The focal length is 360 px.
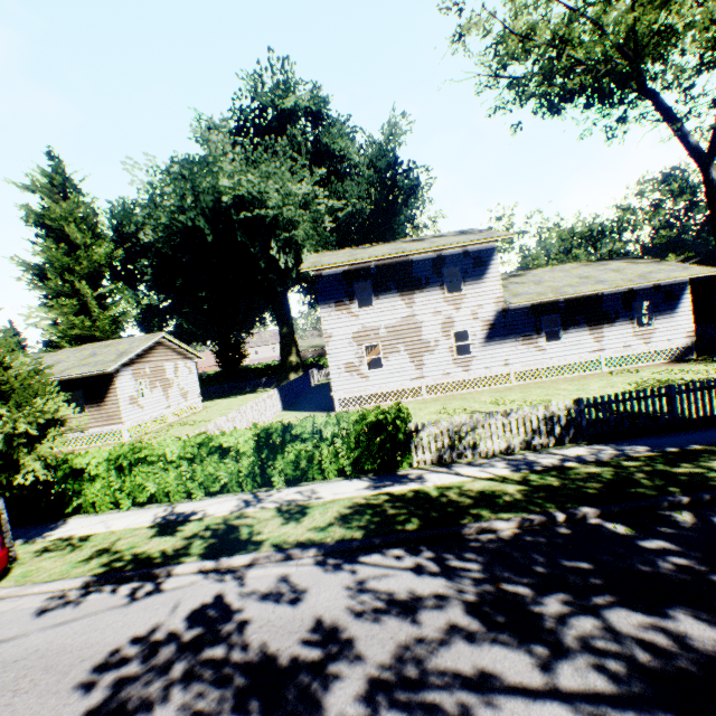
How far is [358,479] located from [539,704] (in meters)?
6.49

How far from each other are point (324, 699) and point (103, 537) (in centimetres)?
747

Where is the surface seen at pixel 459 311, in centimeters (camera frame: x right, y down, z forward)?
(565, -259, 1998)

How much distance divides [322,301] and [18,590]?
1597cm

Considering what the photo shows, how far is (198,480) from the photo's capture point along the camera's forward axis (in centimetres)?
1020

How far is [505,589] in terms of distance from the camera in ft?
16.8

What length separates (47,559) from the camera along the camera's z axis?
793cm

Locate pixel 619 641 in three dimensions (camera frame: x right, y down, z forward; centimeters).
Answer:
(296, 321, 405)

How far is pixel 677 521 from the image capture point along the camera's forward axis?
602 centimetres

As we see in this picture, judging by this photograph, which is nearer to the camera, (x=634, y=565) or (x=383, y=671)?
(x=383, y=671)

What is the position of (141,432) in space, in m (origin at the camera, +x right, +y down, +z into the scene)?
(-14.19, 4.88, 23.47)

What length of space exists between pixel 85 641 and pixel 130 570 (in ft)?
5.38

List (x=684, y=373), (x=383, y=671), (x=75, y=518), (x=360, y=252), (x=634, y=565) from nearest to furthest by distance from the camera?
(x=383, y=671), (x=634, y=565), (x=75, y=518), (x=684, y=373), (x=360, y=252)

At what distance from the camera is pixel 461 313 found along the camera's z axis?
65.6 feet

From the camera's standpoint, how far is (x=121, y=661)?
4.89m

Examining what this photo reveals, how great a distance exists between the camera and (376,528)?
709 centimetres

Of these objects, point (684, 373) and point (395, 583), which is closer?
point (395, 583)

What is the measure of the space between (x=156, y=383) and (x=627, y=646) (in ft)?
91.6

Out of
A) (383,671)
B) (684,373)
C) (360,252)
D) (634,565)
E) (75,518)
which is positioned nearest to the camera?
(383,671)

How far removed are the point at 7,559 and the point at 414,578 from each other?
325 inches

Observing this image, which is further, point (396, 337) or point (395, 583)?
point (396, 337)

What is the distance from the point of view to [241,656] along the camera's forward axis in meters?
4.67

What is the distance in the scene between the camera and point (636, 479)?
741 centimetres
